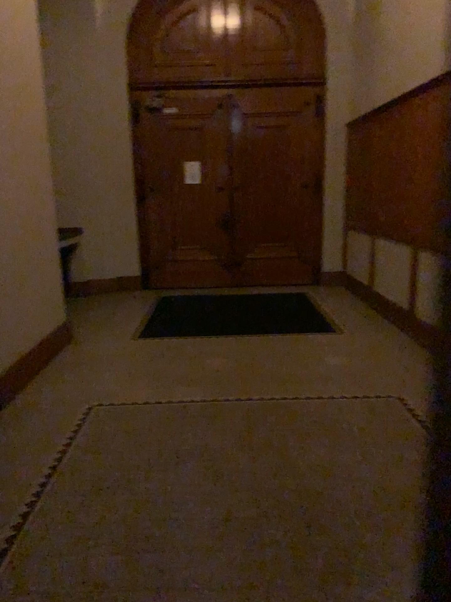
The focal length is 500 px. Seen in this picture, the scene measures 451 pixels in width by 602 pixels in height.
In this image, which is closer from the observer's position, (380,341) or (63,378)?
(63,378)

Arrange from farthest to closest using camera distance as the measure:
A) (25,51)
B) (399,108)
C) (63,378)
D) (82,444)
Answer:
1. (399,108)
2. (25,51)
3. (63,378)
4. (82,444)

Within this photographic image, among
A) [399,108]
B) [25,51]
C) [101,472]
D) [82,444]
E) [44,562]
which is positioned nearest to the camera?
[44,562]

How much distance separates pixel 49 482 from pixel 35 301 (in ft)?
7.15

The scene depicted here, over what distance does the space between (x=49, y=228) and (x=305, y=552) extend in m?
3.89

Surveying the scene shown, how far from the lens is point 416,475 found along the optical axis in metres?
2.48

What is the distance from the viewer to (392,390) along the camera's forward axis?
3506 mm

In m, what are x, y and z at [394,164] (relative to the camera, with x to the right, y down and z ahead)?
(1.60, -1.22, 4.71)

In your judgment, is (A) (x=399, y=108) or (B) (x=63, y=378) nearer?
(B) (x=63, y=378)

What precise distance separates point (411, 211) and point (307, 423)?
238 centimetres

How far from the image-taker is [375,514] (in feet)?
7.15

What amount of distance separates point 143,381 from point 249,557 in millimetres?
2016

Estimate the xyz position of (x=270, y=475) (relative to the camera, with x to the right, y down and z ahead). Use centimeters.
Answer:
(23, 91, 252)

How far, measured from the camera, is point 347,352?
4312mm

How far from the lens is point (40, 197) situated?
4.57 metres

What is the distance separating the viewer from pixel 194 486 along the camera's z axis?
2.43 meters

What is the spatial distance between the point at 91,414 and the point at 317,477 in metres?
1.54

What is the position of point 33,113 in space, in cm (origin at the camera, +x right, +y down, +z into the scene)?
(-171, -162, 447)

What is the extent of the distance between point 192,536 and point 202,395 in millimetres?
1466

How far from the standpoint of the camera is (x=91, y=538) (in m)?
2.08

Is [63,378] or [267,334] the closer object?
[63,378]

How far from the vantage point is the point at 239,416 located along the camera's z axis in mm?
3172

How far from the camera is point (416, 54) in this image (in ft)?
14.1
